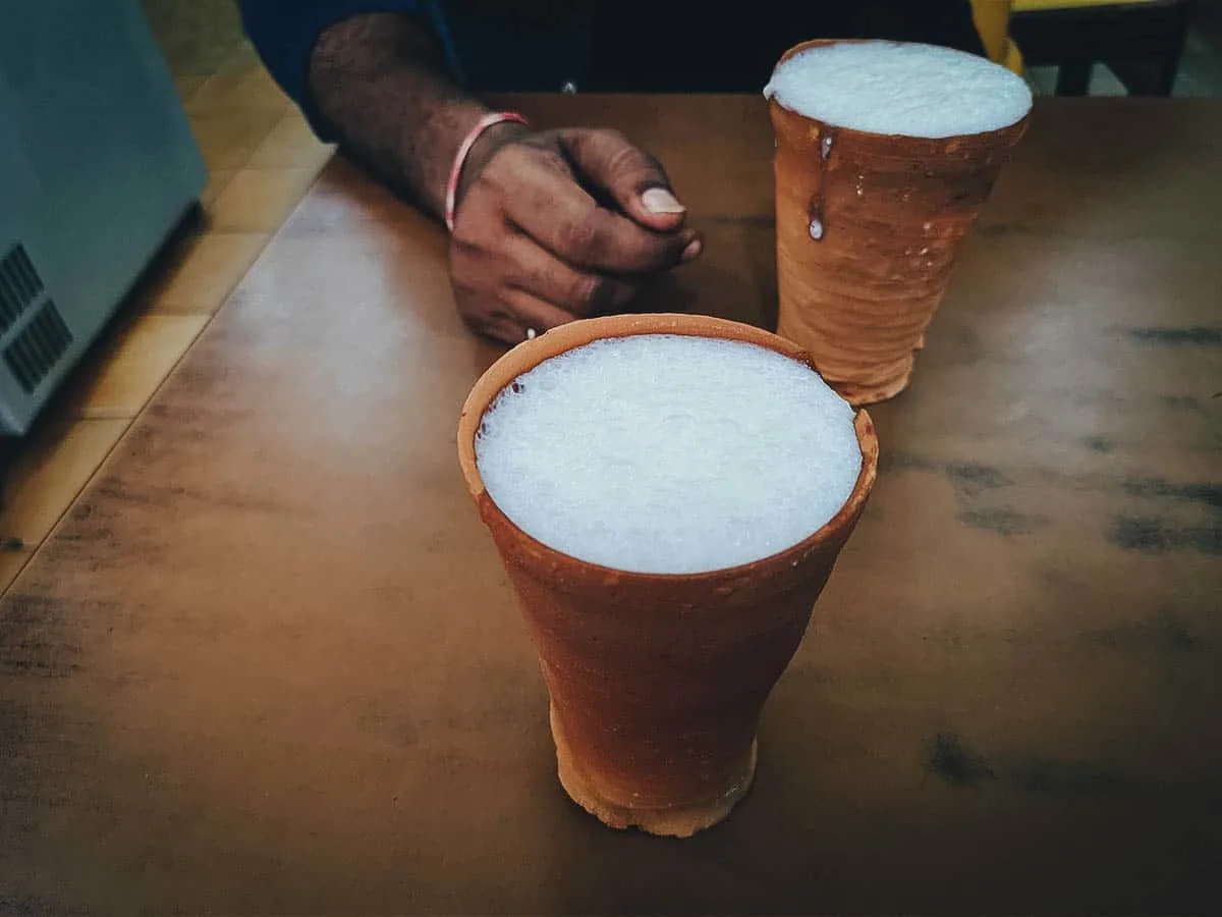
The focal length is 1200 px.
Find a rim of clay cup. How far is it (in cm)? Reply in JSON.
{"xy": [634, 328], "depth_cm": 27.9}
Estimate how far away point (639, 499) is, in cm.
24.1
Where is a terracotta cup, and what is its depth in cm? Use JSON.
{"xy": [656, 630], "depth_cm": 22.9}
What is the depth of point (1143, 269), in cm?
43.4
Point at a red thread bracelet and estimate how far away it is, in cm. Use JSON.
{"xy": [465, 153], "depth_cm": 46.0}
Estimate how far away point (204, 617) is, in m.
0.33
